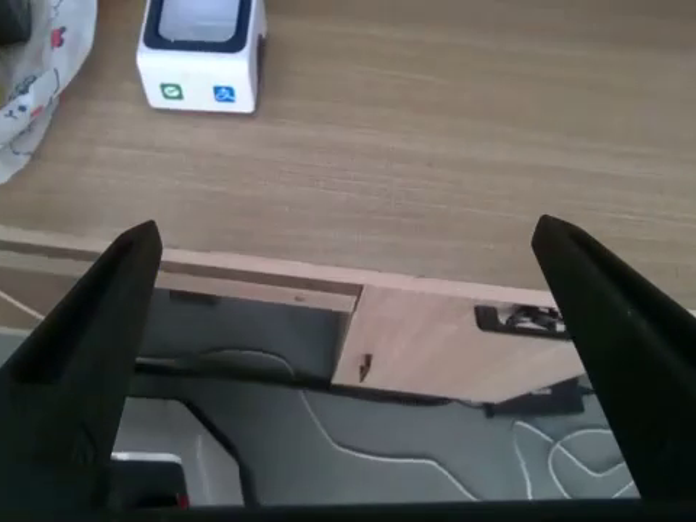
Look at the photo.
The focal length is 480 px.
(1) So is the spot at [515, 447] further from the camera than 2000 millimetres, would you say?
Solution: no
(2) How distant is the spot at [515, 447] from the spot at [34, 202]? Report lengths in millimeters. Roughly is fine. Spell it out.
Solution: one thousand thirty millimetres
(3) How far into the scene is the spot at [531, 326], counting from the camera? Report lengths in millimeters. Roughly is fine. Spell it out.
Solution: four hundred sixty-nine millimetres
